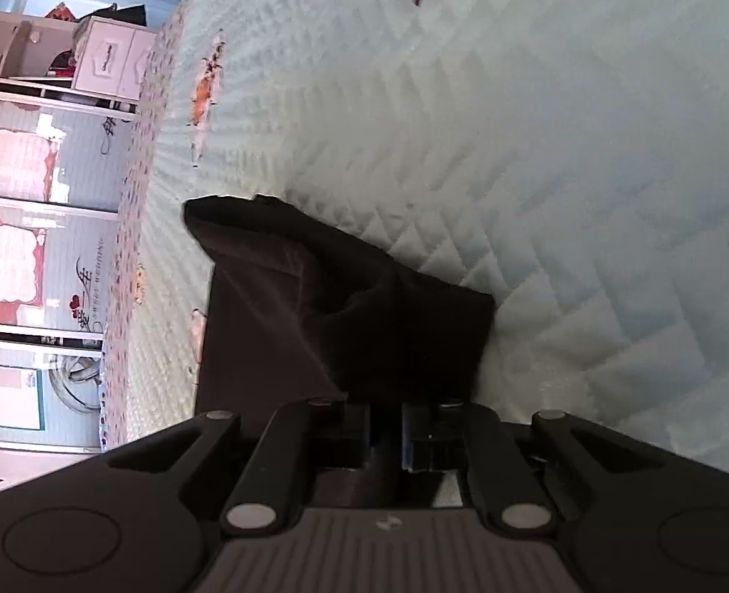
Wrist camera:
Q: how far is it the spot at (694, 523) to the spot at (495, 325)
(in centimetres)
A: About 8.3 centimetres, straight-line.
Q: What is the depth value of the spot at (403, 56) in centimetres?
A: Close to 17.5 centimetres.
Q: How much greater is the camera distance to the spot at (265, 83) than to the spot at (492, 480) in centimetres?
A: The gap is 24.6 centimetres.
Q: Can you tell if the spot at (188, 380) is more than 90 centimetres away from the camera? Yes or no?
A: no
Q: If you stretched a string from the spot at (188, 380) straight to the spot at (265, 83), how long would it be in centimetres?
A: Looks like 27.2 centimetres.
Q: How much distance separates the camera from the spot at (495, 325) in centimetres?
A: 12.5 centimetres.
